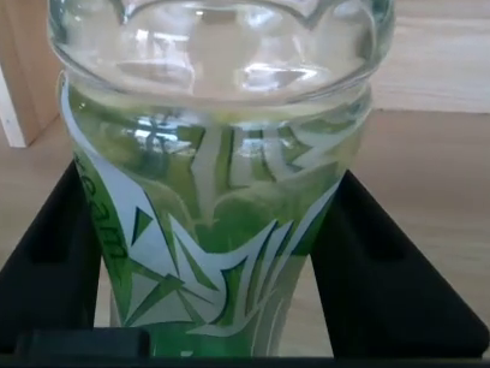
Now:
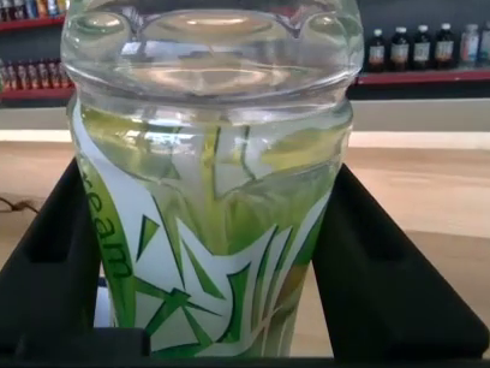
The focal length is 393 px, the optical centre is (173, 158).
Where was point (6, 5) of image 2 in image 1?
out of view
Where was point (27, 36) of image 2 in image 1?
out of view
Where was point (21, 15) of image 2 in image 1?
out of view
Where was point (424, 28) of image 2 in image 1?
out of view
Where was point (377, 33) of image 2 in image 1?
out of view
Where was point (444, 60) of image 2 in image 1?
out of view
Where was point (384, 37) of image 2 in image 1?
out of view
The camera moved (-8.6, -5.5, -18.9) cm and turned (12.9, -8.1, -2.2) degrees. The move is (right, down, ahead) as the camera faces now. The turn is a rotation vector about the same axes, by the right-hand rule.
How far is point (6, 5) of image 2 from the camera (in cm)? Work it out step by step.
Same point in image 1: out of view, so can't triangulate
Estimated depth: about 206.5 cm
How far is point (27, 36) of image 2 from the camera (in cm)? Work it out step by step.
Same point in image 1: out of view, so can't triangulate
Estimated depth: about 232.2 cm
